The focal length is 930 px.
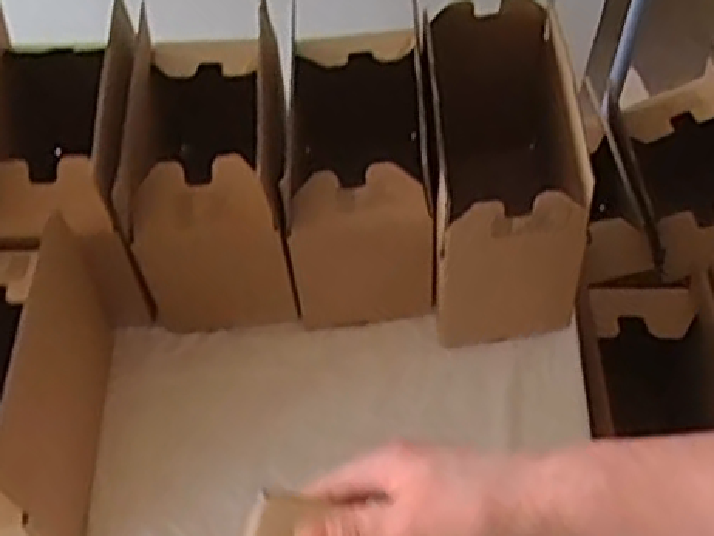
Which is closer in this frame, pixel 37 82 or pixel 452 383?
pixel 452 383

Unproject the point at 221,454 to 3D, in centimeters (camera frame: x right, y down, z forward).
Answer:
(-10.3, 14.2, 70.5)

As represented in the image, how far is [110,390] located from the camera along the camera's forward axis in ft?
2.391

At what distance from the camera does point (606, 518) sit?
0.406 m

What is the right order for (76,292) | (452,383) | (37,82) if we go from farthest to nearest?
(37,82)
(452,383)
(76,292)

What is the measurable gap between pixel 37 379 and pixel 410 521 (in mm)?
270

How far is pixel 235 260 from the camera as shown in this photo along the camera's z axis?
685 millimetres

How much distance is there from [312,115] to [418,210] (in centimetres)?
15.2

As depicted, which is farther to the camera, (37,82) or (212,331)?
(37,82)

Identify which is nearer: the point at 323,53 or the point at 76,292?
the point at 76,292

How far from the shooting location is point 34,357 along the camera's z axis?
1.873 ft

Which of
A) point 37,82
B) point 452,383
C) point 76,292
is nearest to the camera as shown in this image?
point 76,292

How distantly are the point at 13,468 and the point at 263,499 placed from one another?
6.14 inches

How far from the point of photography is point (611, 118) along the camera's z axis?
98.1 cm

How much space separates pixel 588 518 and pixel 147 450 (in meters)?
0.394

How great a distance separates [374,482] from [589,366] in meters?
0.348

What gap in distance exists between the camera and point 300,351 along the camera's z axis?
75.0 centimetres

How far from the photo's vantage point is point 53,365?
1.988 feet

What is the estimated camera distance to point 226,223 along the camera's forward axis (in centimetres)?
65.6

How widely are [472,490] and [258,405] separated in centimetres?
33.4

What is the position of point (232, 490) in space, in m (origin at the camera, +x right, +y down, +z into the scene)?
(-0.092, 0.165, 0.687)

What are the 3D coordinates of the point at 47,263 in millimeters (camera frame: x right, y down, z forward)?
(-203, -3, 607)

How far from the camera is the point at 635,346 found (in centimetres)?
82.7
